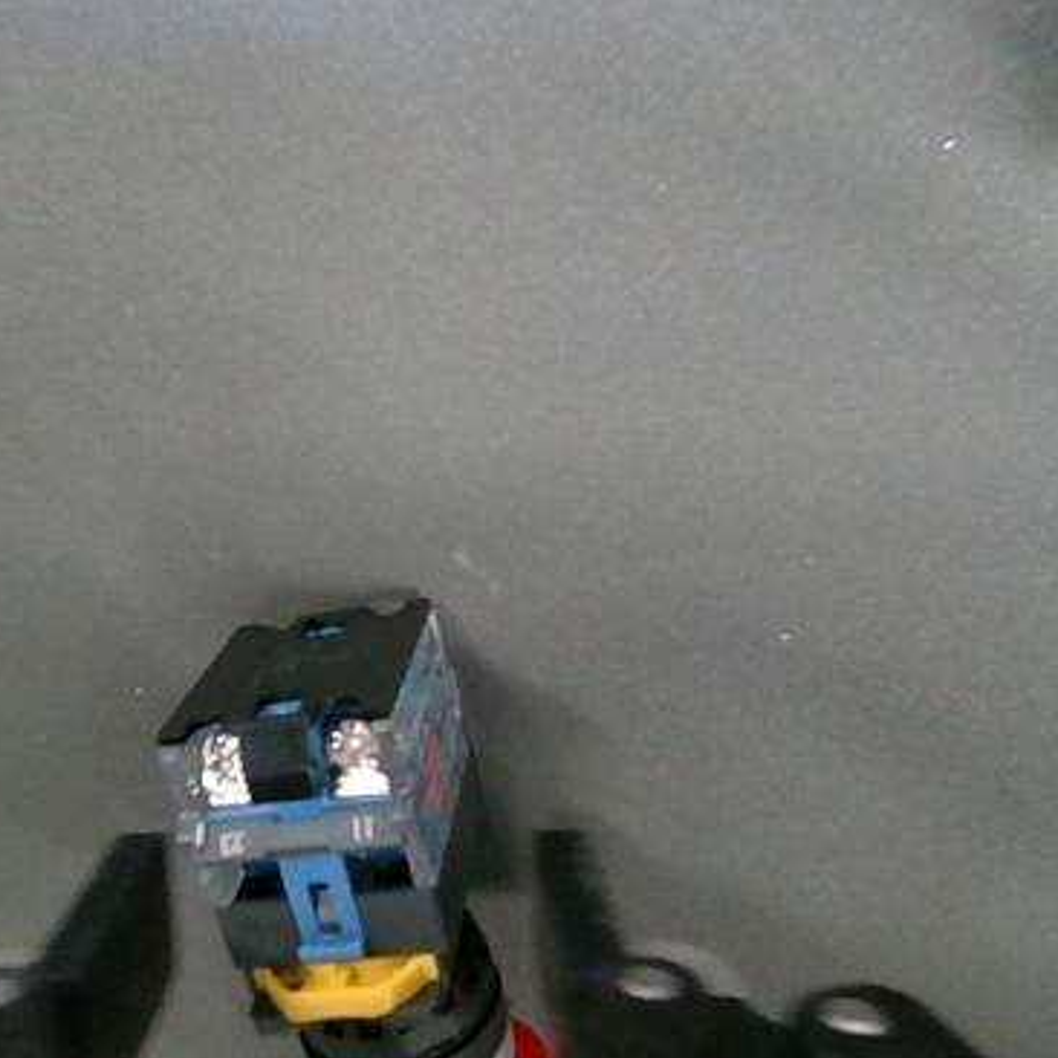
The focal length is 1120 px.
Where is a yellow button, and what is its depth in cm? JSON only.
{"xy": [368, 987], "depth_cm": 13.2}
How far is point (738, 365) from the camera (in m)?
0.14
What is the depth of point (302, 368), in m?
0.15
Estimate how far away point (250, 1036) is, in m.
0.19
